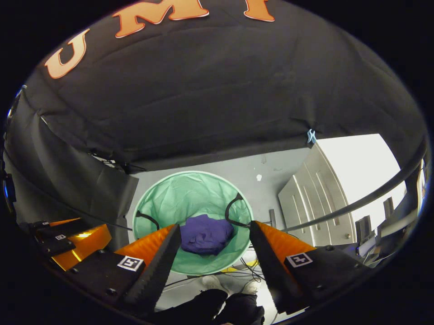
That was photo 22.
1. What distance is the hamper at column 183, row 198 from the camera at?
The distance from the camera to the hamper at column 183, row 198 is 70.2 centimeters.
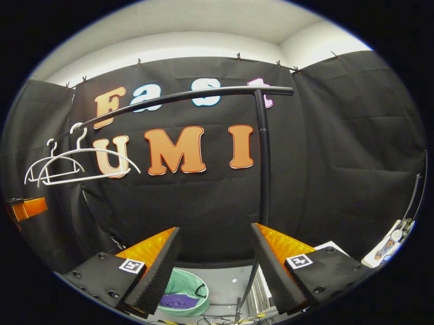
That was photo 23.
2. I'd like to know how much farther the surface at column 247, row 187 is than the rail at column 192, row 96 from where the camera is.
From the viewpoint, the surface at column 247, row 187 is farther than the rail at column 192, row 96 by approximately 74.1 centimeters.
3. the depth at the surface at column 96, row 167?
From where the picture was taken, the surface at column 96, row 167 is about 81.9 centimeters away.
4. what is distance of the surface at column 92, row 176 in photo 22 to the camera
The surface at column 92, row 176 in photo 22 is at a depth of 73.4 centimeters.
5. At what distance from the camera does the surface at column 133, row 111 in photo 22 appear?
The camera sees the surface at column 133, row 111 in photo 22 at a depth of 62.5 centimeters.
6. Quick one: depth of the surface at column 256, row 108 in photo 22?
The depth of the surface at column 256, row 108 in photo 22 is 79.3 centimeters.
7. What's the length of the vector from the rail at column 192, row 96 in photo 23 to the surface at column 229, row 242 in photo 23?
Measured point to point, the rail at column 192, row 96 in photo 23 and the surface at column 229, row 242 in photo 23 are 119.4 centimeters apart.
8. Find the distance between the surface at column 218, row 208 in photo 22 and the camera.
The camera sees the surface at column 218, row 208 in photo 22 at a depth of 76.1 centimeters.
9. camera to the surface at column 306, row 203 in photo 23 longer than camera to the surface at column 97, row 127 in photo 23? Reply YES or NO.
YES
